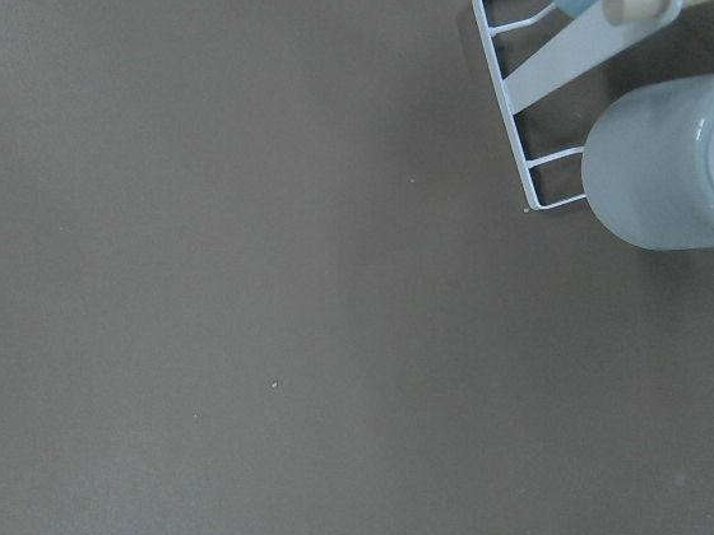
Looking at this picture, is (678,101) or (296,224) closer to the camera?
(678,101)

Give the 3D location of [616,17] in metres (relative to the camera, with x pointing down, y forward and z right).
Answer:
(-0.080, 0.190, 0.083)

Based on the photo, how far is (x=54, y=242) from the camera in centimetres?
34.9

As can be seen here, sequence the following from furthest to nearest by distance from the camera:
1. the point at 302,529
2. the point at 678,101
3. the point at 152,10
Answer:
the point at 302,529 → the point at 152,10 → the point at 678,101

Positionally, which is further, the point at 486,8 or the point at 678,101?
the point at 486,8

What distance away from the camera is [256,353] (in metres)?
0.35

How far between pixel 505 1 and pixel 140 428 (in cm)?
33.2

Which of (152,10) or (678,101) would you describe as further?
(152,10)

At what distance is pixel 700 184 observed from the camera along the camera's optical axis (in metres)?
0.20

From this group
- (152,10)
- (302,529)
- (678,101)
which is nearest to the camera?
(678,101)

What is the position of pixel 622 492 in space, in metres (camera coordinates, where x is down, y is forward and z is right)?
(0.137, 0.364, 0.161)

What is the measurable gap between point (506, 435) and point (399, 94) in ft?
0.70

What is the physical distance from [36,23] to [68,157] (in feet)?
0.26

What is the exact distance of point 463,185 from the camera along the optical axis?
13.81 inches

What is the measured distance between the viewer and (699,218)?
0.21 m

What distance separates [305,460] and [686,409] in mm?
232

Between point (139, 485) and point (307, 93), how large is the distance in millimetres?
256

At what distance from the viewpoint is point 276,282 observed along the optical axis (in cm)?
35.3

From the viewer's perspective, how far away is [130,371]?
354 millimetres

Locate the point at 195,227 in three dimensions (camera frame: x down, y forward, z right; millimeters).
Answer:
(-24, 349, -96)

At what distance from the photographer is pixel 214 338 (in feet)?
1.16

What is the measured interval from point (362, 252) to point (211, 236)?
91 mm

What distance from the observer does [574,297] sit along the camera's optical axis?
0.36 metres
